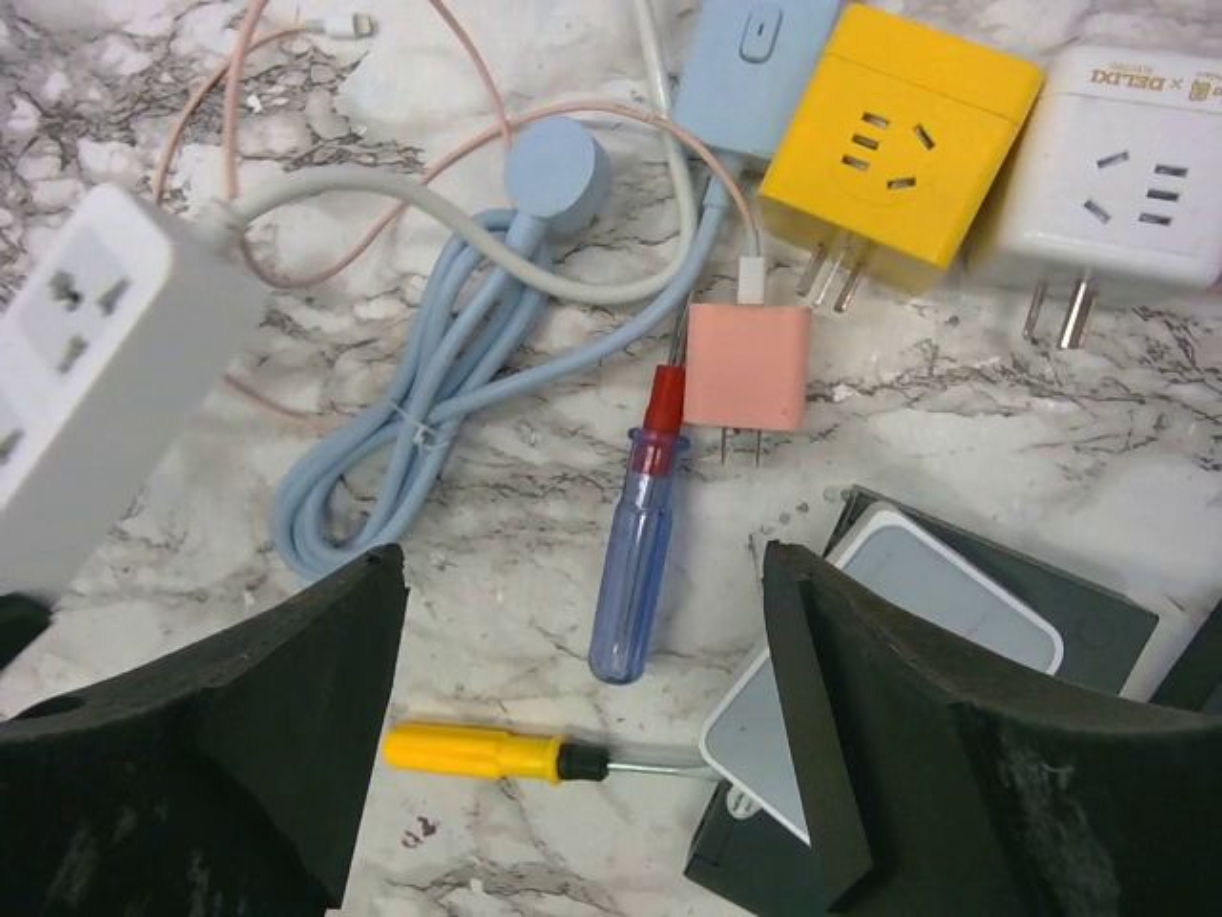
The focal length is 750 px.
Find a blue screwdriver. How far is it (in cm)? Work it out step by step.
Position in the image: (634, 564)
Endpoints: (611, 683), (685, 308)
Apparent span = sqrt((685 - 611)^2 + (683 - 308)^2) = 382 px
Physical span ≈ 14.4 cm
Depth = focal length * physical span / apparent span = 750 * 14.4 / 382 = 28.3 cm
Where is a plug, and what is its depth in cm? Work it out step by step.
Position in the image: (909, 115)
Endpoints: (794, 121), (978, 208)
Apparent span = sqrt((978 - 794)^2 + (208 - 121)^2) = 204 px
Physical span ≈ 5.7 cm
Depth = focal length * physical span / apparent span = 750 * 5.7 / 204 = 21.0 cm
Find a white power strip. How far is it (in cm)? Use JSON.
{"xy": [128, 319], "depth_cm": 18.8}
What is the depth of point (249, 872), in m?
0.09
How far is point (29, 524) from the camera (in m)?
0.20
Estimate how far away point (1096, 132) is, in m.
0.20
